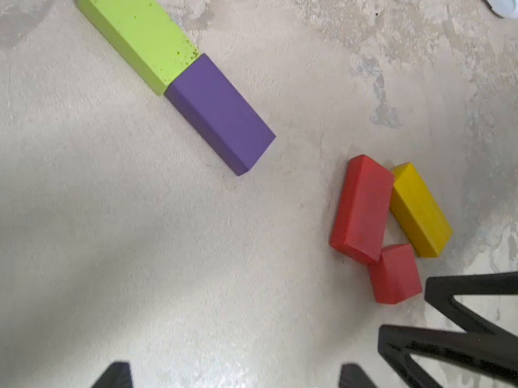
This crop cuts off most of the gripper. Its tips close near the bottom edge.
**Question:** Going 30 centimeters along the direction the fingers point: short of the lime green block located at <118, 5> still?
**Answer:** No.

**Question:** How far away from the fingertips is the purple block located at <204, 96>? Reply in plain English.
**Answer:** approx 13.6 centimeters

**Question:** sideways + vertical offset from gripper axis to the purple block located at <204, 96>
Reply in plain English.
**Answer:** In the end effector's frame, pointing the fingers straight at the purple block located at <204, 96> calls for a shift of 2.0 centimeters left and 3.7 centimeters up.

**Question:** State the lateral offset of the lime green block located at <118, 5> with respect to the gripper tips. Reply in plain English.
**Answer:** 6.3 centimeters left to line up with the lime green block located at <118, 5>.

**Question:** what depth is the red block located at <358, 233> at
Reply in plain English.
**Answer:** Approximately 22.7 centimeters.

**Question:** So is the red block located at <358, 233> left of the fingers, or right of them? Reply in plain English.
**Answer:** I'd say right.

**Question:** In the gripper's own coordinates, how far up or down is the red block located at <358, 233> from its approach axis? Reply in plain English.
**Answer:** For the arm to point straight at the red block located at <358, 233>, its up/down shift in the tool frame is 4.3 centimeters down.

